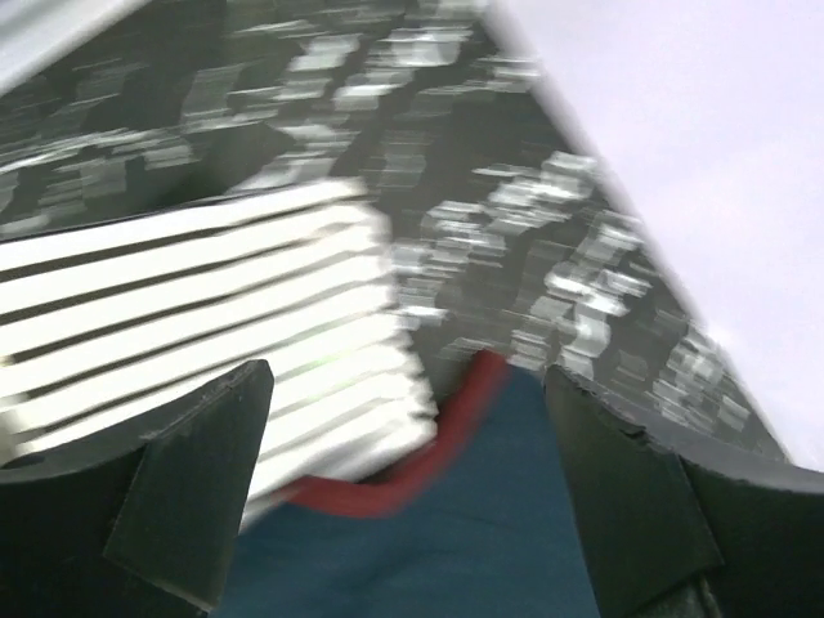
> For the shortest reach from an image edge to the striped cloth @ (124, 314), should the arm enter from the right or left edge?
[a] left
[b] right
a
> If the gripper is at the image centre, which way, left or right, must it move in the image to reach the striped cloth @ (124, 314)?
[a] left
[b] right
a
